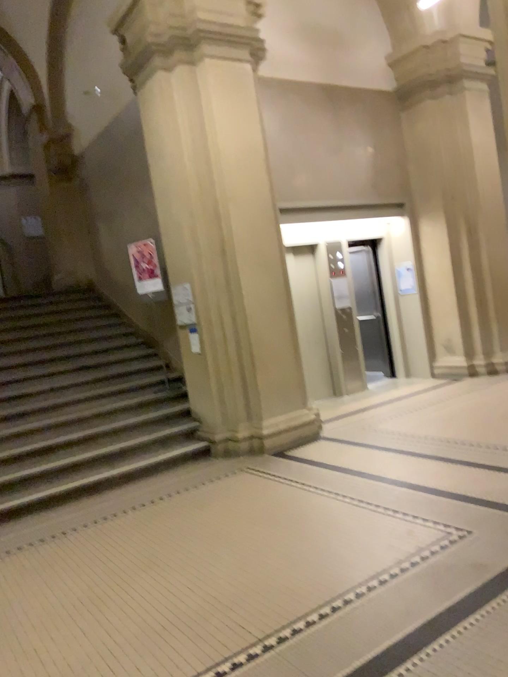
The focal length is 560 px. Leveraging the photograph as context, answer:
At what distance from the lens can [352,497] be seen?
160 inches

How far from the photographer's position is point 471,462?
4.41 m

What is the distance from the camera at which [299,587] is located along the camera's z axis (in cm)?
289

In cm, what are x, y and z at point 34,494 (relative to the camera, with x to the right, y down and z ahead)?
(-185, 139, 477)

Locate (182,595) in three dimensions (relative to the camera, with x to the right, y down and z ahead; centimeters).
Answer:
(-38, 141, 300)

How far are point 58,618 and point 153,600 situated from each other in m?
0.50

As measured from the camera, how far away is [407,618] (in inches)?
97.7

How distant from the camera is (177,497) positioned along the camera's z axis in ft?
15.2

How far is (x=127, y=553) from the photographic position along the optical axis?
3680 mm

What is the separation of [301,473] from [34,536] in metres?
2.17

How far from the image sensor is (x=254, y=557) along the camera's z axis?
3303mm

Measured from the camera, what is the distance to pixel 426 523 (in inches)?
135

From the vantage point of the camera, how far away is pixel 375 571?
2.93 metres

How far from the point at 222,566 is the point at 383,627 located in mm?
1106

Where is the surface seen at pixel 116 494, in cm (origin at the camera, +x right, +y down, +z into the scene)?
(-119, 143, 489)
